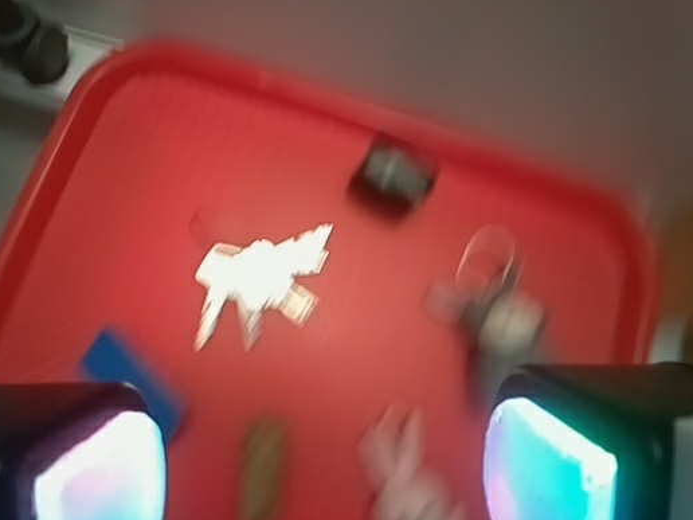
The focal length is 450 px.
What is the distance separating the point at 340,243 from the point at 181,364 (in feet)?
0.419

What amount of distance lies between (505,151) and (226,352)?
23.6cm

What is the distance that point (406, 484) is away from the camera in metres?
0.260

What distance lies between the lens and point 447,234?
12.32 inches

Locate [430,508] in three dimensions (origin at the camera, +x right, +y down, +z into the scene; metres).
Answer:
(0.049, 0.144, 0.257)

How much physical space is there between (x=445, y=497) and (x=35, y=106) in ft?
1.276

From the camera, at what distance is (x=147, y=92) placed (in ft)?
0.976

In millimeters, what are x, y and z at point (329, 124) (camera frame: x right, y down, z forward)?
(-11, -96, 312)

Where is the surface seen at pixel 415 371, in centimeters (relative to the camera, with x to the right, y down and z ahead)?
(4.5, 7.2, 29.2)

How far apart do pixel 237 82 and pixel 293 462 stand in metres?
0.255

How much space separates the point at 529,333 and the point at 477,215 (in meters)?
0.092

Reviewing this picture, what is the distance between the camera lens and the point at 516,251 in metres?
0.318

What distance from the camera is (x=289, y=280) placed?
28.8 centimetres

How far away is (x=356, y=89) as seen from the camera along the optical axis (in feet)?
1.023

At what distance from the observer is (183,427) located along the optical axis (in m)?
0.261

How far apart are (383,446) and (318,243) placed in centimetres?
13.3

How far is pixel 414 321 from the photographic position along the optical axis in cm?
29.8

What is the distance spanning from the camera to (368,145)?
0.315 meters
